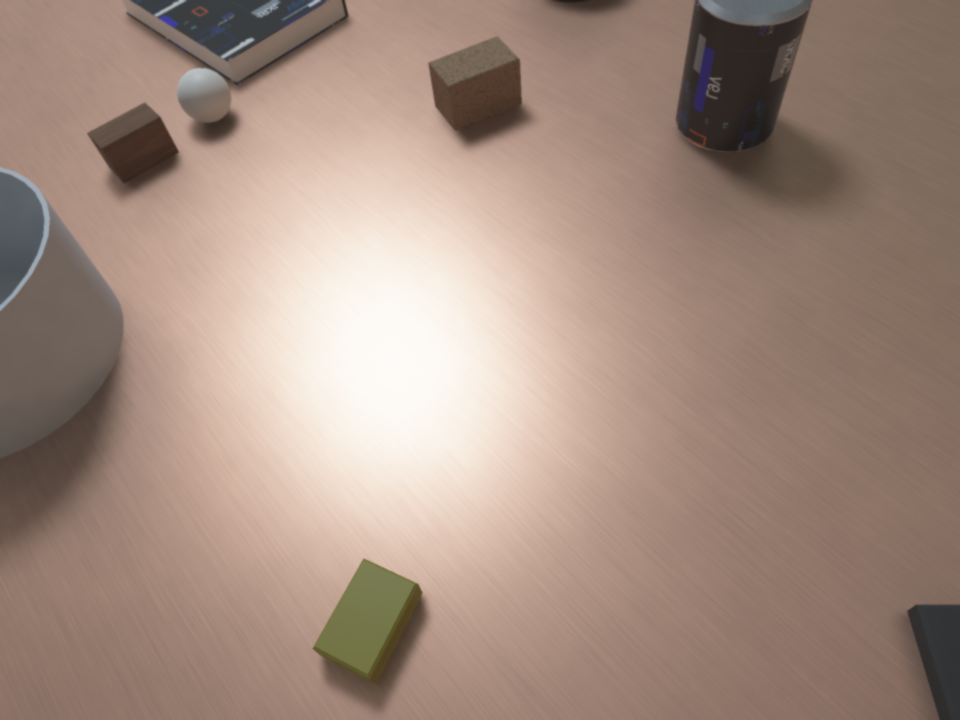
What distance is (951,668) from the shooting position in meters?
0.330

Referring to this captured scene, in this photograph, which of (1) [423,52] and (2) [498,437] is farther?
(1) [423,52]

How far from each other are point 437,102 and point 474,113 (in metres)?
0.036

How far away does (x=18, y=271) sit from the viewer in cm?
53.9

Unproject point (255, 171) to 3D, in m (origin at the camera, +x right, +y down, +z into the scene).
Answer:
(-0.180, -0.151, 0.586)

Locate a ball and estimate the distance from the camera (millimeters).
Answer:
(204, 95), 594 millimeters

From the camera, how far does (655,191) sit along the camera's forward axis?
536 millimetres

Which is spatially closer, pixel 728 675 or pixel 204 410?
pixel 728 675

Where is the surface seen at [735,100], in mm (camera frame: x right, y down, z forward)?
(178, -181, 509)

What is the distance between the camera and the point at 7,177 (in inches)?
18.26

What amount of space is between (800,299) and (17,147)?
64.2cm

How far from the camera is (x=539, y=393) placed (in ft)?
1.467

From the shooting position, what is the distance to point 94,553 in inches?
16.26

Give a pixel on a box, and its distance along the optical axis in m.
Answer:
[476,82], 0.567 m

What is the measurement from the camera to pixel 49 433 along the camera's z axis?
18.13 inches

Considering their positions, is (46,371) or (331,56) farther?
(331,56)

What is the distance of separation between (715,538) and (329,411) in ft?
0.775

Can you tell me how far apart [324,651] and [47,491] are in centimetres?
21.1

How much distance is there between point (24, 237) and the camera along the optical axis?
20.33 inches
